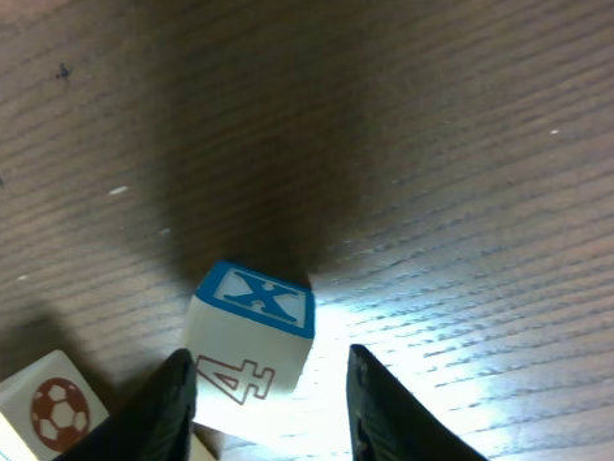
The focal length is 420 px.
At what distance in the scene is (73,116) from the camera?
0.113m

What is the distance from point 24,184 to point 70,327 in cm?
4.7

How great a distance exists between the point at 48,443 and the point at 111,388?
0.025 metres

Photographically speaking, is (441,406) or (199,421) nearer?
(199,421)

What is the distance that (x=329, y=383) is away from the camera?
0.130 m

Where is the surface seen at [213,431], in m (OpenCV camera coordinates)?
(-0.030, 0.065, 0.134)

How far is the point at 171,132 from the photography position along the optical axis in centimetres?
11.4

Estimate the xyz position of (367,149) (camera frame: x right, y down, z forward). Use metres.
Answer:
(0.016, -0.022, 0.114)

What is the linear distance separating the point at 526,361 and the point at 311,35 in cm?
10.8

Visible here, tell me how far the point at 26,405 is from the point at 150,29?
0.353ft

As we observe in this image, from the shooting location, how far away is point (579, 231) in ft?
0.389

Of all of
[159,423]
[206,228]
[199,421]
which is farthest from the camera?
[206,228]

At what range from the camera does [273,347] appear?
0.309ft

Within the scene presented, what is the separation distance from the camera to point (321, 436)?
0.134 metres

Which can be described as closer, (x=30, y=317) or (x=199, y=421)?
(x=199, y=421)

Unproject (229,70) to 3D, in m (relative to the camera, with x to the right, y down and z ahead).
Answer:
(-0.021, -0.042, 0.110)

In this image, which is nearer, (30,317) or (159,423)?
(159,423)

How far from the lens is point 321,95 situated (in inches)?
4.39

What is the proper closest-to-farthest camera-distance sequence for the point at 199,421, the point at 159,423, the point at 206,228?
the point at 159,423 → the point at 199,421 → the point at 206,228

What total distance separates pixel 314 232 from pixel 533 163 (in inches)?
2.34

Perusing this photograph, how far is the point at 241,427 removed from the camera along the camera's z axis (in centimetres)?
9.6

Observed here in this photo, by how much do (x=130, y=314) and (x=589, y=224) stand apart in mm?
131

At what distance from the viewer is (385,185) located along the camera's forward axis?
0.116 metres
